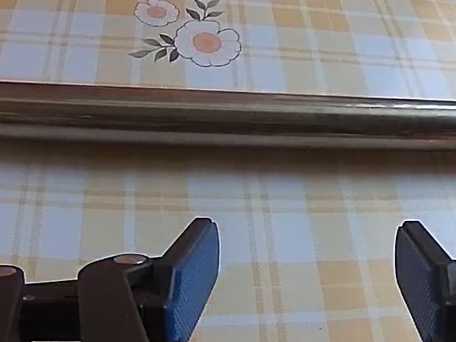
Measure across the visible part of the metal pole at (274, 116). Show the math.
Real span ≈ 2.5 cm
Edge pixels: (273, 146), (275, 94)
Apparent span = √((275 - 273)² + (146 - 94)²) = 52 px
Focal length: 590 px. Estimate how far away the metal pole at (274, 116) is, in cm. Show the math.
Depth = focal length · real span / apparent span = 590 · 2.5 / 52 = 28.4 cm
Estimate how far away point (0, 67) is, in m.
0.29
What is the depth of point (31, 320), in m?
0.09
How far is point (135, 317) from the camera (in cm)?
8.1
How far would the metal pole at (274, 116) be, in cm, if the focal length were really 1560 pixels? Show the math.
Depth = focal length · real span / apparent span = 1560 · 2.5 / 52 = 75.0 cm
